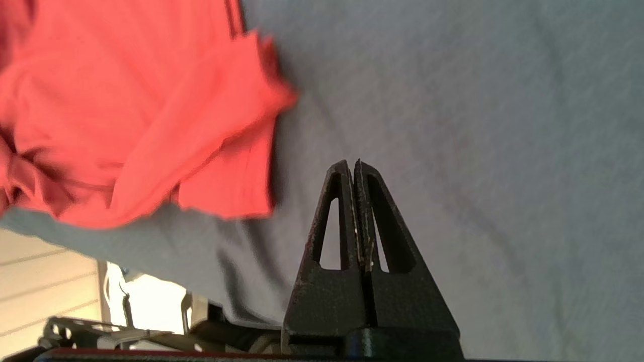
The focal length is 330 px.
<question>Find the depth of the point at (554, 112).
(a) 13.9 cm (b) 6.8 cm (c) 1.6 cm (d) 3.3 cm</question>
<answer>(a) 13.9 cm</answer>
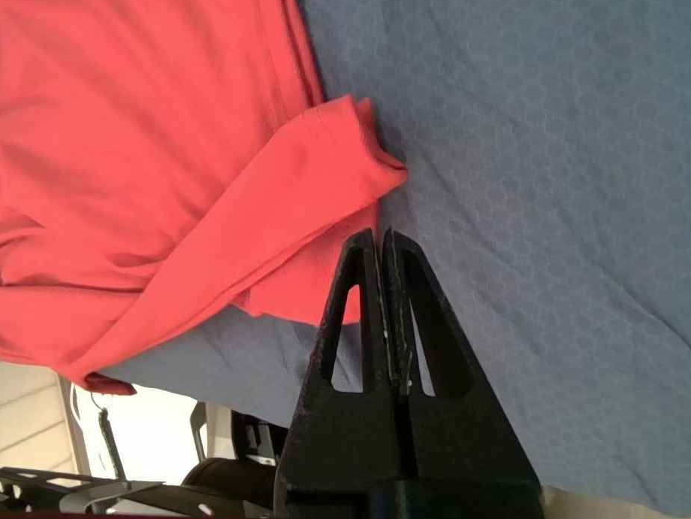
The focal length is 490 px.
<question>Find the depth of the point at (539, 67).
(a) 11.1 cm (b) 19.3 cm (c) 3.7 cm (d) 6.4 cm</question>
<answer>(b) 19.3 cm</answer>
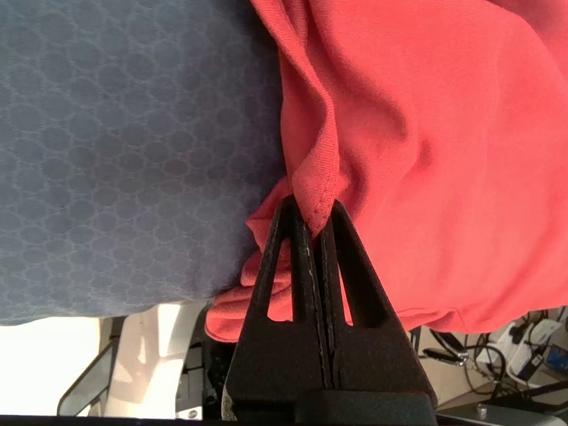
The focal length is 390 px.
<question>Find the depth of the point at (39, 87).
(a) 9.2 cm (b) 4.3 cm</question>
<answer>(a) 9.2 cm</answer>
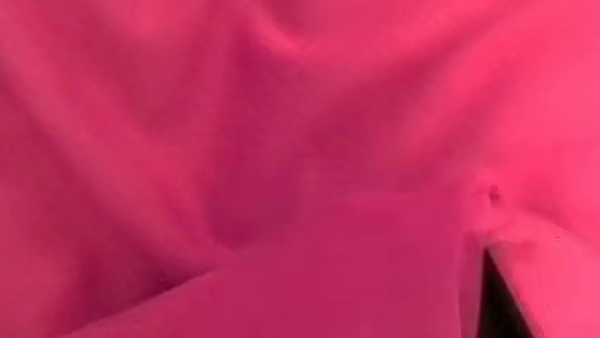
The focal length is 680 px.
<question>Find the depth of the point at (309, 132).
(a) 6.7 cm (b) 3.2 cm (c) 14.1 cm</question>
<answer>(c) 14.1 cm</answer>
